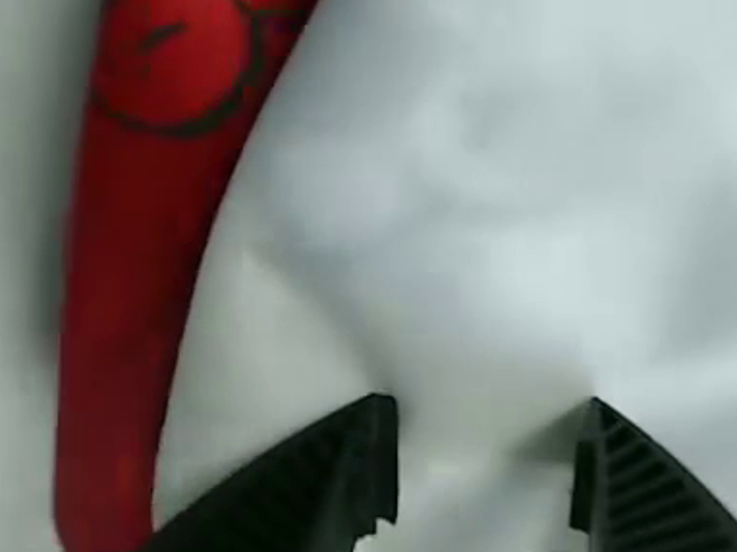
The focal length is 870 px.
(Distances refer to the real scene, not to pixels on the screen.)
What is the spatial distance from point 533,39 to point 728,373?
68mm

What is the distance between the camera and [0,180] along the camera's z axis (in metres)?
0.18

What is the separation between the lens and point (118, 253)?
6.12 inches

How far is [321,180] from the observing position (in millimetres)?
143

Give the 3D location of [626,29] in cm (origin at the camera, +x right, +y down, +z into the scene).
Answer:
(4.3, -4.2, 14.5)

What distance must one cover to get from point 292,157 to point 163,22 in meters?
0.03

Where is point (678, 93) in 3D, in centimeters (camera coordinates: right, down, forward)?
(5.3, -3.2, 14.7)

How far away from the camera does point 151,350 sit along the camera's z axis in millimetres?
156

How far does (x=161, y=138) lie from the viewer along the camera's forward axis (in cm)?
15.4

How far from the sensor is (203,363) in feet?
0.50

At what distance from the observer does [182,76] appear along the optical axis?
0.15 metres

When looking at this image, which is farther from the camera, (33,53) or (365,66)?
(33,53)

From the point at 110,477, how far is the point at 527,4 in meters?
0.11

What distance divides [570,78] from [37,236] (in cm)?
10.8

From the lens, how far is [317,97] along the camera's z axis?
14.5 centimetres

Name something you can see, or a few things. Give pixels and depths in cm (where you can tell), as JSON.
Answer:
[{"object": "red shirt", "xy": [178, 91], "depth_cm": 15.3}, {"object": "white shirt", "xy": [682, 168]}]
